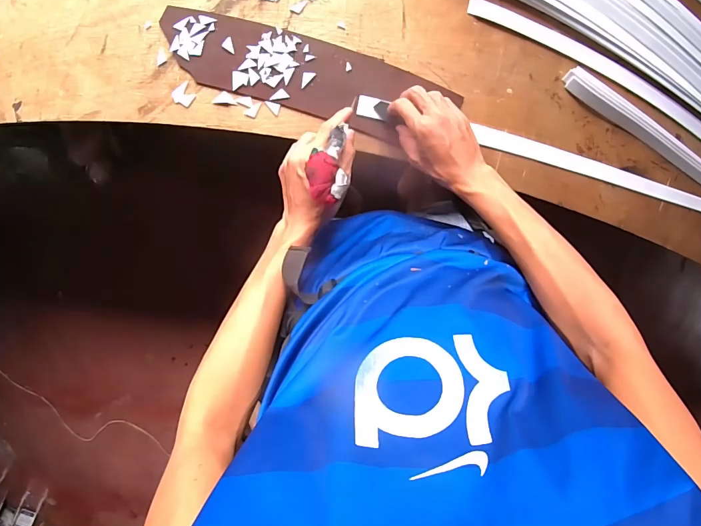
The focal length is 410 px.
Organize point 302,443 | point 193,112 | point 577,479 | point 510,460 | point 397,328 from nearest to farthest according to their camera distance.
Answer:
point 577,479 → point 510,460 → point 302,443 → point 397,328 → point 193,112

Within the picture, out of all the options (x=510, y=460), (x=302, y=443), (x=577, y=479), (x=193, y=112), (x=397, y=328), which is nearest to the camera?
(x=577, y=479)

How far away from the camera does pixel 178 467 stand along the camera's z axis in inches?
11.01

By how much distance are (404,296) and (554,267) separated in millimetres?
158

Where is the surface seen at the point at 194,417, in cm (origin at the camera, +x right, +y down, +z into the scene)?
(-14.1, 13.6, 33.2)

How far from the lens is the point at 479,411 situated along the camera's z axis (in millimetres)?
240

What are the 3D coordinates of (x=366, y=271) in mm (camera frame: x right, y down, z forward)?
(14, 7, 365)

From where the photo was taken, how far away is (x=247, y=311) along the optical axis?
39.9cm

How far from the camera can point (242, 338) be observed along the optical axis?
0.384 metres

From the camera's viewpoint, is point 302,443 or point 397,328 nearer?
point 302,443

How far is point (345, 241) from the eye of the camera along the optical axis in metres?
0.480

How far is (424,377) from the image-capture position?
261 mm

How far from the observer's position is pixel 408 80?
0.491 meters

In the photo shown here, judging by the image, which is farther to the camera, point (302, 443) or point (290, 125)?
point (290, 125)

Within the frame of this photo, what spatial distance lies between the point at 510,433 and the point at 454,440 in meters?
0.035

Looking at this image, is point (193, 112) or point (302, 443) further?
point (193, 112)

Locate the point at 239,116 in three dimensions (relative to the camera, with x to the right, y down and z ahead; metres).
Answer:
(-0.144, -0.195, 0.502)

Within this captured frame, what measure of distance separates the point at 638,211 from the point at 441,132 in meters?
0.409

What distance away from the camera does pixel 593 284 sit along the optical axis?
328 mm

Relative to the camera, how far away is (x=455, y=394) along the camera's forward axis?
0.819 feet

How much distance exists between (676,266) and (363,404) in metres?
1.963

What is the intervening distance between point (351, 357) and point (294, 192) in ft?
0.738

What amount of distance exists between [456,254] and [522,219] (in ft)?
0.284
